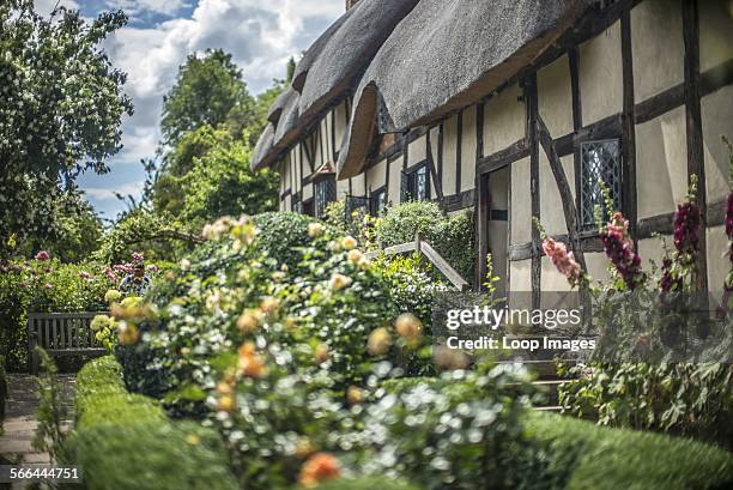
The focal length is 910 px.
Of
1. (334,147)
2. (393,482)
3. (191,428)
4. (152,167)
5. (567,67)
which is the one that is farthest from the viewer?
(152,167)

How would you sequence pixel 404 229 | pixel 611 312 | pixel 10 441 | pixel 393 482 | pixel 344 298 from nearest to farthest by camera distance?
pixel 393 482 < pixel 344 298 < pixel 611 312 < pixel 10 441 < pixel 404 229

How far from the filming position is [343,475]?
2713mm

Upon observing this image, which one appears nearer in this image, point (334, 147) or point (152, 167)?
point (334, 147)

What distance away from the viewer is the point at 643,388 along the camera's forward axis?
16.6 ft

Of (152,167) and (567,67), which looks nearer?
(567,67)

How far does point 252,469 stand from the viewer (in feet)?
9.86

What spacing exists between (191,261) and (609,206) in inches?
111

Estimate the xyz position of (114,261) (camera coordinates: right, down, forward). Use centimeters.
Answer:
(-498, 33, 1791)

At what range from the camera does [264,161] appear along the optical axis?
904 inches

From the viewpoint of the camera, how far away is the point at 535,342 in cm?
782

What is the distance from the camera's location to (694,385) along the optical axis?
4.96 meters

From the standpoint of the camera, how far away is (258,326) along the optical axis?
3.90 m

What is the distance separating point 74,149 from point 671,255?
888 centimetres

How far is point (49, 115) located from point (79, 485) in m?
8.93

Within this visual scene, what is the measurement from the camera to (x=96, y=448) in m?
3.12

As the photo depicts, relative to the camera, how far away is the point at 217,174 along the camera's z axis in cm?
2627

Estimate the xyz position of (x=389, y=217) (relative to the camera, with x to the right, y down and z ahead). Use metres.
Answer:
(0.29, -0.34, 11.31)

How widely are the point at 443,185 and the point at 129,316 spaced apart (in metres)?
7.67

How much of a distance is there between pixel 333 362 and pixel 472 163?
6.57 m

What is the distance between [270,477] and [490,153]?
24.3 ft

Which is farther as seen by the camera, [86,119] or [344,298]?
[86,119]

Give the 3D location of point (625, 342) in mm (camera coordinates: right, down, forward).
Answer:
(1508, 564, 5270)
